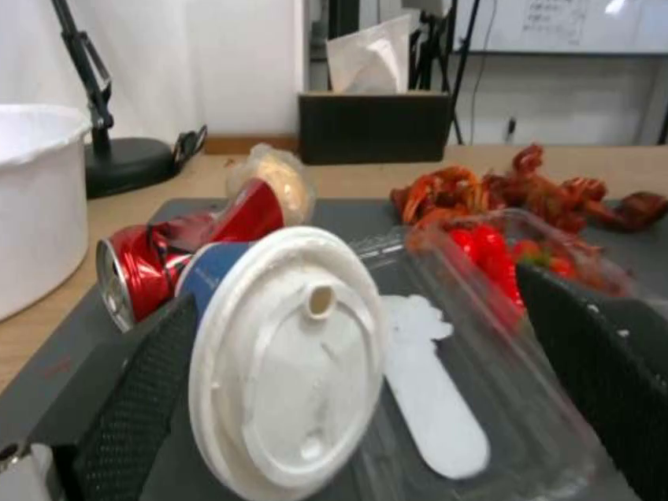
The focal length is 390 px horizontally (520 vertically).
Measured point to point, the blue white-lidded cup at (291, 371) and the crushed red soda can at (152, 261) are 5 in apart.
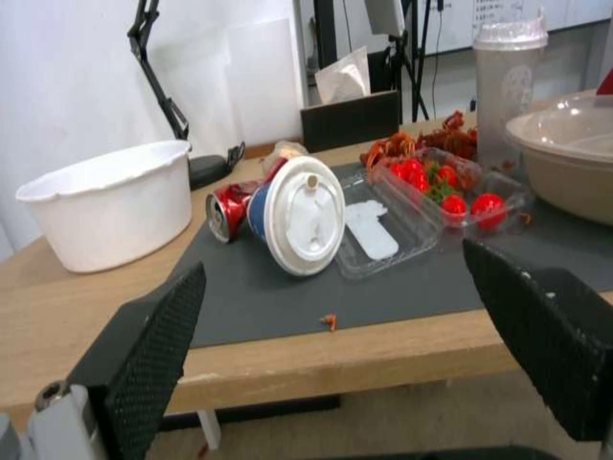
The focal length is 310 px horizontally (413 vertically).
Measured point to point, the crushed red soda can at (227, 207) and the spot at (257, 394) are 8 in apart.
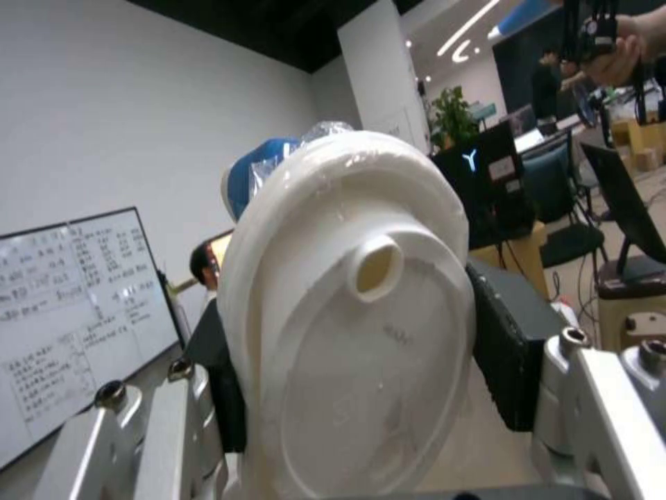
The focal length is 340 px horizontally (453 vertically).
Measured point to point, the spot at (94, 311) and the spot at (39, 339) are 13 in apart.
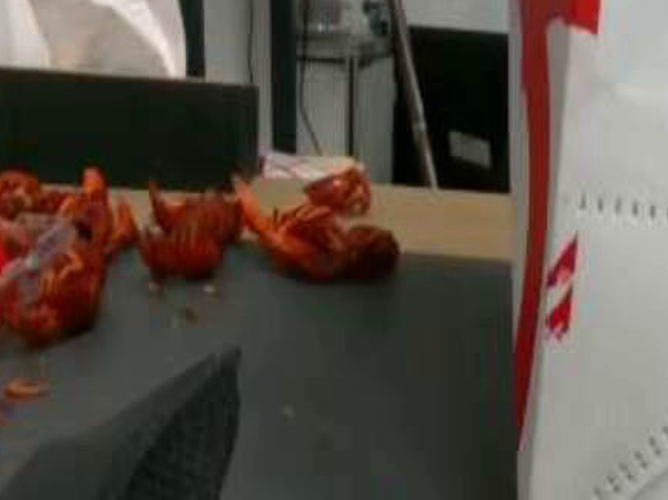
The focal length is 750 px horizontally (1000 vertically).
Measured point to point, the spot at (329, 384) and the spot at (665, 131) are 8 in apart.
